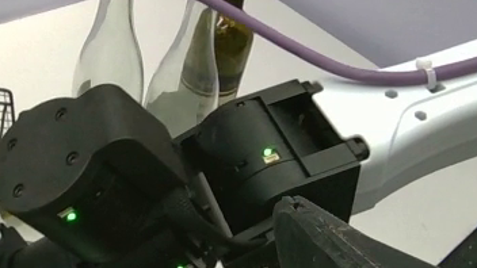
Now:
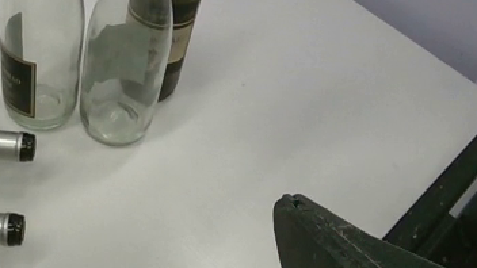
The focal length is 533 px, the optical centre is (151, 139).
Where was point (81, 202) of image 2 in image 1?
hidden
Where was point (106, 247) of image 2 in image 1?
out of view
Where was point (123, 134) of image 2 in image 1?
hidden
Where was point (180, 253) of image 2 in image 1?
out of view
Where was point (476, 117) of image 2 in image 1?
out of view
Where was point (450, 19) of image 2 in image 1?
out of view
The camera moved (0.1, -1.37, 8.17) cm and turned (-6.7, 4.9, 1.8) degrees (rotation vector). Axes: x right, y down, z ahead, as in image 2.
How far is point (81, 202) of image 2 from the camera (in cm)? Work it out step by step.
Same point in image 1: hidden, so can't triangulate
Depth ~ 54.1 cm
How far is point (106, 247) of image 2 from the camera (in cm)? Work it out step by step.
Same point in image 1: out of view, so can't triangulate
Depth ~ 51.5 cm
